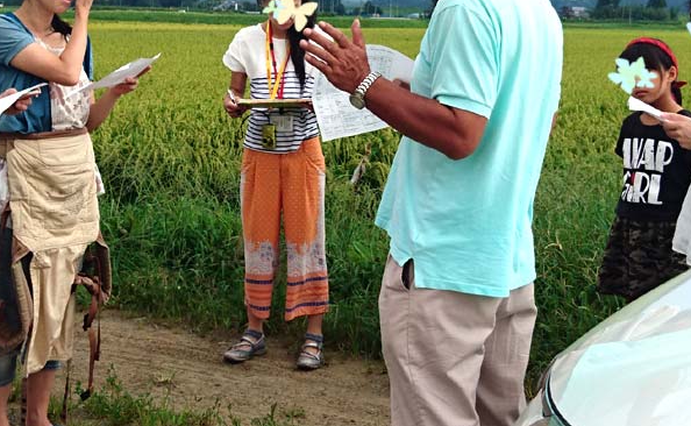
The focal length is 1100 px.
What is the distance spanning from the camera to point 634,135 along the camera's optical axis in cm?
417

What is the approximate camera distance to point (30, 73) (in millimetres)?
3701

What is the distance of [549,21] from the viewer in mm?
2699

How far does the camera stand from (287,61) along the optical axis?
5.33 meters

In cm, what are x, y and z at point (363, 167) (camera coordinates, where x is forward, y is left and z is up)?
(762, -13, 32)

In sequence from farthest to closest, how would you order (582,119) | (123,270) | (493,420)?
(582,119) > (123,270) > (493,420)

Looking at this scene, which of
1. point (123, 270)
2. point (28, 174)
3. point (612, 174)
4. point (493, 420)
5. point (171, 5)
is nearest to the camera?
point (493, 420)

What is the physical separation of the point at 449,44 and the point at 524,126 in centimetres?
30

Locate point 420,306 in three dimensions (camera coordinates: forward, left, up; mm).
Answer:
(2678, -182, -227)

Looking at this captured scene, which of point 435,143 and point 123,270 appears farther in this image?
point 123,270

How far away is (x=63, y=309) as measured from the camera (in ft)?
12.9

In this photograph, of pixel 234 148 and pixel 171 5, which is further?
pixel 171 5

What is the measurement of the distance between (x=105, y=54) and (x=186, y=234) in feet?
51.4

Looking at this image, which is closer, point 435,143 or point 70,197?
point 435,143

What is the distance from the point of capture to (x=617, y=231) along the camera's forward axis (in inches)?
166

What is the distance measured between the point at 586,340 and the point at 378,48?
0.95 m

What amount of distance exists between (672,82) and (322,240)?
199 centimetres

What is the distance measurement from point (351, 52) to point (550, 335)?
2851mm

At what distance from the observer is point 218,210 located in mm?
6887

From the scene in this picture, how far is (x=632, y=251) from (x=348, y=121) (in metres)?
1.54

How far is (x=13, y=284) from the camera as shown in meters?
3.85

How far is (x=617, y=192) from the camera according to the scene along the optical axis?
7.21m

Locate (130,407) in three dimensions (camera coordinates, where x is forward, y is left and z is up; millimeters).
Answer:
(4402, 847, -768)
